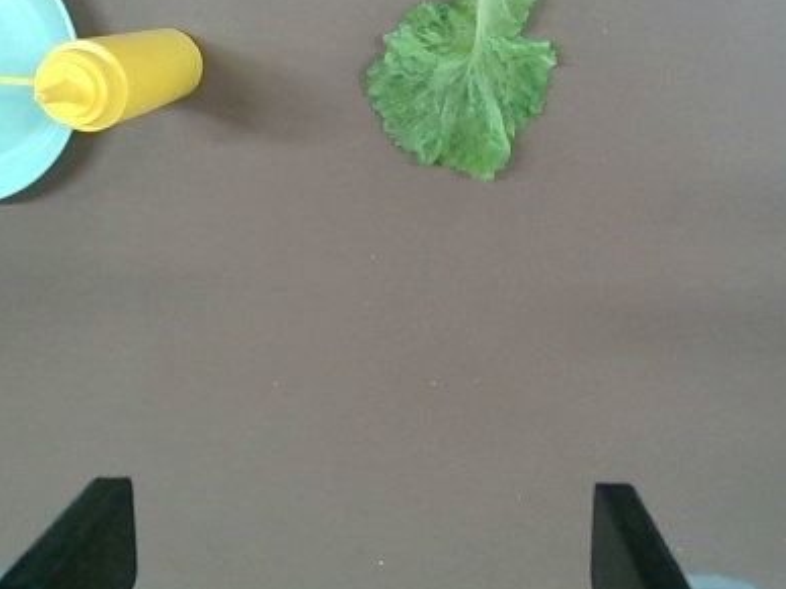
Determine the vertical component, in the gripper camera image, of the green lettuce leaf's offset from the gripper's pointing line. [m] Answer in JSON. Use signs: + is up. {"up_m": 0.112}
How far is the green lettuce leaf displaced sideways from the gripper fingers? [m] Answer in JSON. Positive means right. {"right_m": 0.041}
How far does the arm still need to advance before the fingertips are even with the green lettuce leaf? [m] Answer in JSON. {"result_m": 0.371}
